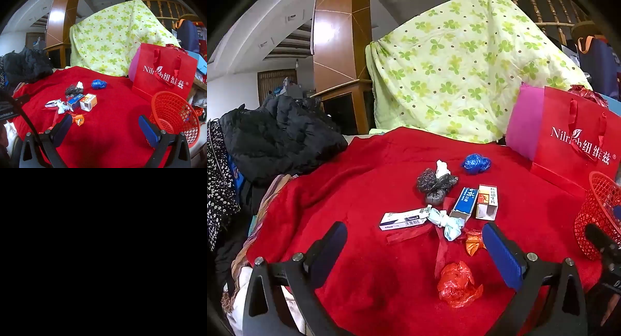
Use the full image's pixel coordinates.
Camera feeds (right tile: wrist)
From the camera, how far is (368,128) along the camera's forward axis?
1072 millimetres

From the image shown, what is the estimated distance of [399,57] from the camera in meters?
0.89

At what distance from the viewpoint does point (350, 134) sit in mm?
1042

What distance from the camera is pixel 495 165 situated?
54.8 cm

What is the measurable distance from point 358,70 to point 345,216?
3.143ft

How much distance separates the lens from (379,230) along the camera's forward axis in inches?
13.84

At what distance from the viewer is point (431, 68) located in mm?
894

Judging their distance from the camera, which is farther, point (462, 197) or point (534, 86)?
point (534, 86)

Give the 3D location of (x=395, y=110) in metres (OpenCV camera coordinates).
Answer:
(-0.134, -0.481, 1.066)

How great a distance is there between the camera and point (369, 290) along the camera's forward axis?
0.23 meters

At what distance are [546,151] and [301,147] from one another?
3.074 feet

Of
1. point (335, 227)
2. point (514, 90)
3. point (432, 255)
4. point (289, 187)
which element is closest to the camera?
point (335, 227)

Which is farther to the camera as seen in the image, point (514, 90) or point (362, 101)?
point (362, 101)

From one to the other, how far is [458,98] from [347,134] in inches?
32.22

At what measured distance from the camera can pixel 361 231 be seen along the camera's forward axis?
352 millimetres

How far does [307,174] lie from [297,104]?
1.079 ft

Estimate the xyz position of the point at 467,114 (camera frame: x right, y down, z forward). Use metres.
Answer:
(0.350, -0.411, 0.932)
